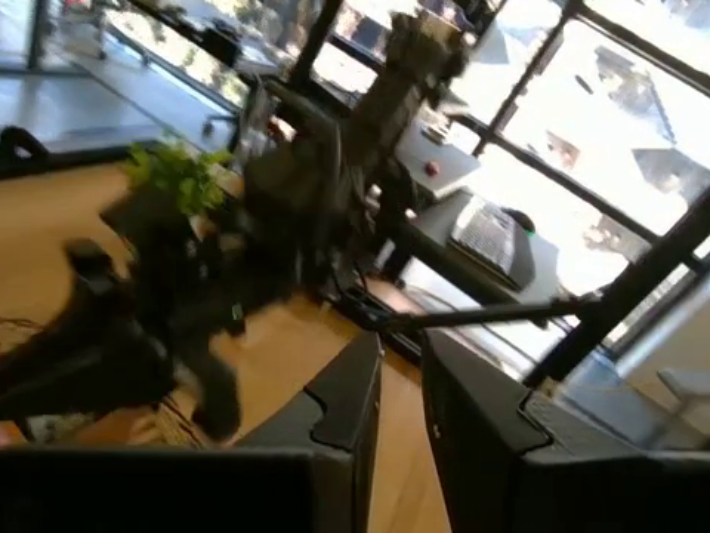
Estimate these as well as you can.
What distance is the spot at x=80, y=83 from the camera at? 3.645 metres.
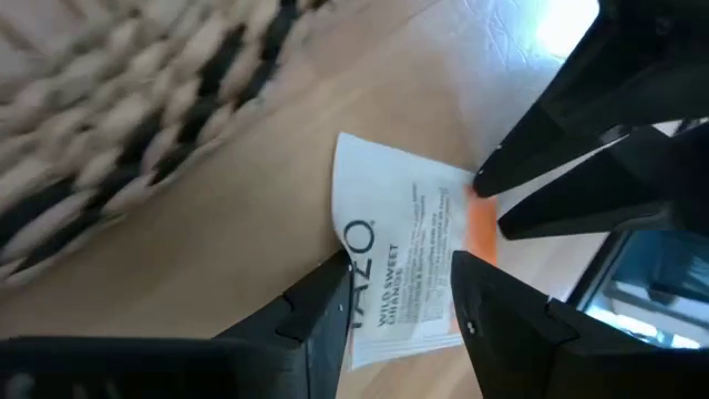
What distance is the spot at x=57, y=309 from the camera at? 0.071 metres.
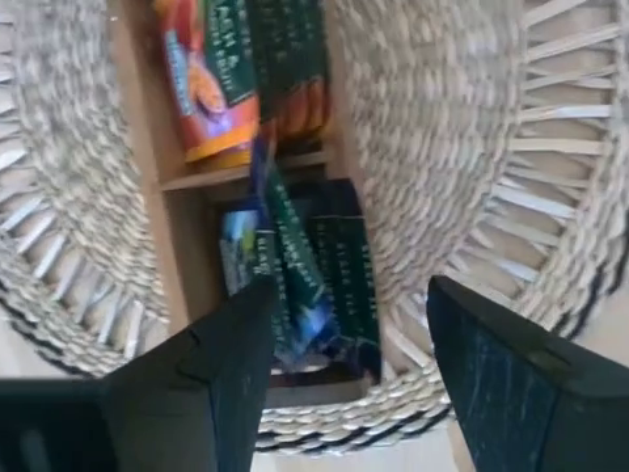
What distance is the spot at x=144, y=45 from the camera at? 0.164 metres.
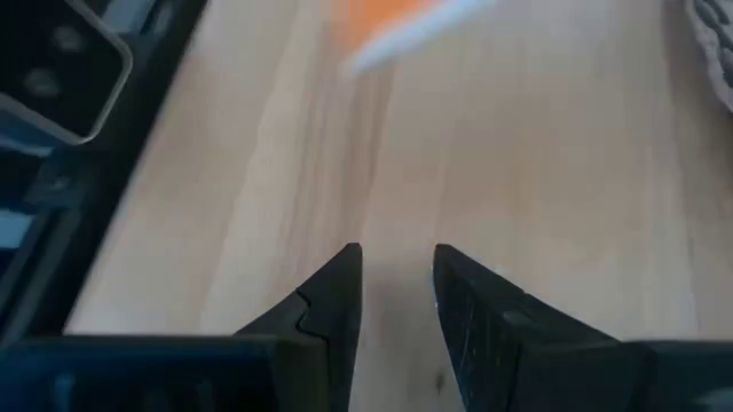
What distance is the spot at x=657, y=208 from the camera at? 0.108 metres.
